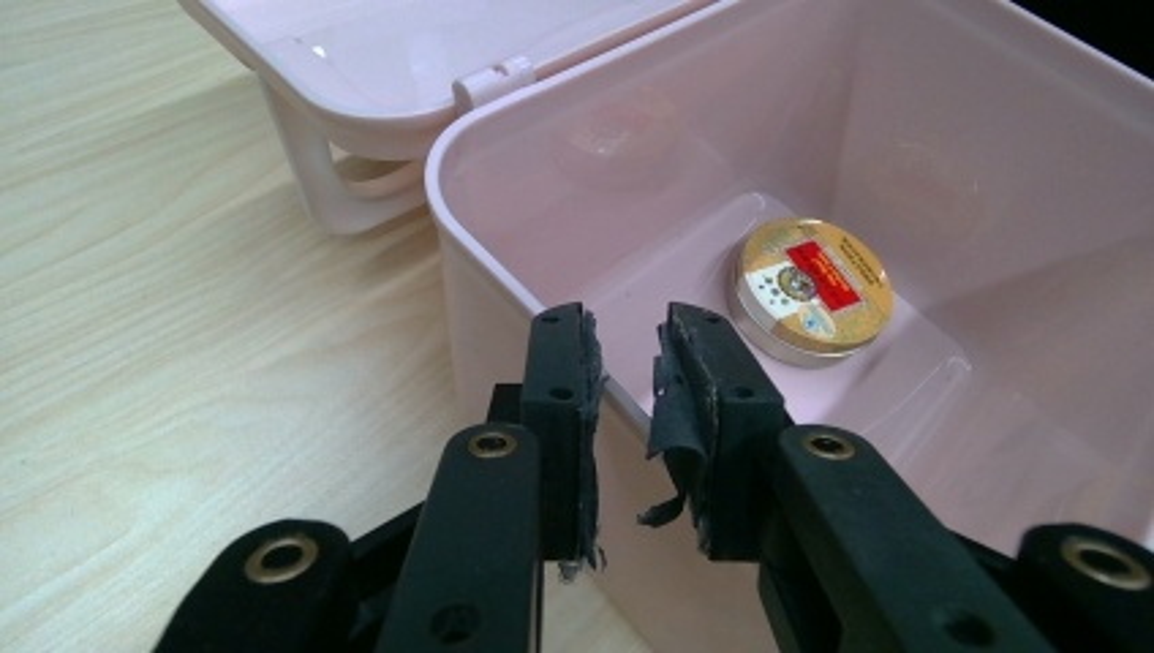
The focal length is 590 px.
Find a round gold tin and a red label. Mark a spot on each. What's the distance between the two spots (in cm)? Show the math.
Round gold tin: pixel (812, 297), depth ≈ 25.5 cm
Red label: pixel (806, 254), depth ≈ 26.8 cm
Offset in the image plane ≈ 2.1 cm
Depth offset = 26.8 - 25.5 = 1.3 cm
Distance = sqrt(offset in the image plane^2 + depth offset^2) = sqrt(2.1^2 + 1.3^2) = 2.5 cm
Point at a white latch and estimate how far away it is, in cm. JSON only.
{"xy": [510, 74], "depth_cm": 14.6}
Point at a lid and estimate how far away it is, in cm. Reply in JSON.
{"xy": [371, 58], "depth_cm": 19.7}
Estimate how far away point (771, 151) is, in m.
0.286
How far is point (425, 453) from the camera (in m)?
0.223
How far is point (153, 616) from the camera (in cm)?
18.5
